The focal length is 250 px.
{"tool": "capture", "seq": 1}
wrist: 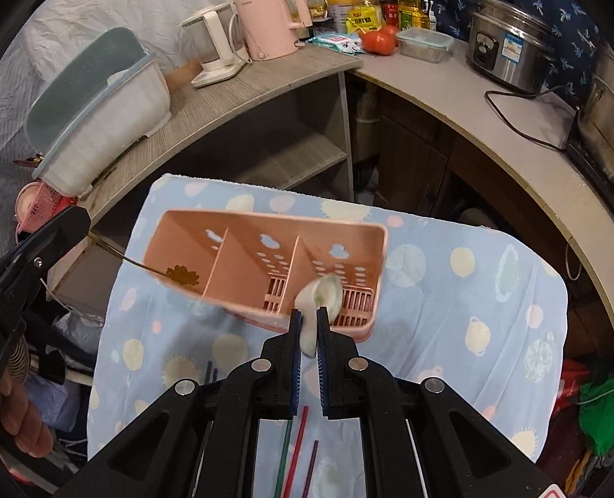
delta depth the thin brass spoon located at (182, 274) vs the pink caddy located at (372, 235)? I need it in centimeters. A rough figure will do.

7 cm.

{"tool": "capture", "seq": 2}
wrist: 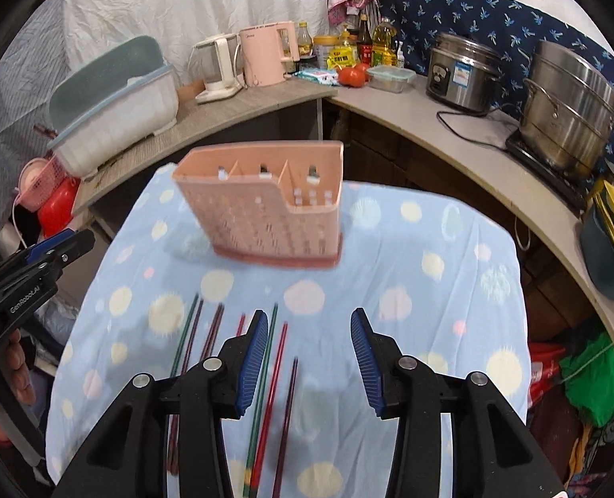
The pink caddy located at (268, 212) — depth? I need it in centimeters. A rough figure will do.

I'd say 25 cm.

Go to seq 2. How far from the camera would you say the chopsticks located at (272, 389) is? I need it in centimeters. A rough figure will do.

Looks like 23 cm.

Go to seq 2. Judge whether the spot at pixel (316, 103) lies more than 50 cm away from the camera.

Yes.

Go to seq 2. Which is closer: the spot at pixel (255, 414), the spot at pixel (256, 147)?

the spot at pixel (255, 414)

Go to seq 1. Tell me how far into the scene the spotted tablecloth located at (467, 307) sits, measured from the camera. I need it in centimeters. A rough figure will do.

Roughly 23 cm from the viewpoint.

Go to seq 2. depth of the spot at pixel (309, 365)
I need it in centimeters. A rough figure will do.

It's roughly 25 cm from the lens.

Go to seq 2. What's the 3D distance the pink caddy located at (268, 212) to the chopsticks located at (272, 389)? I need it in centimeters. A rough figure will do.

That's roughly 19 cm.

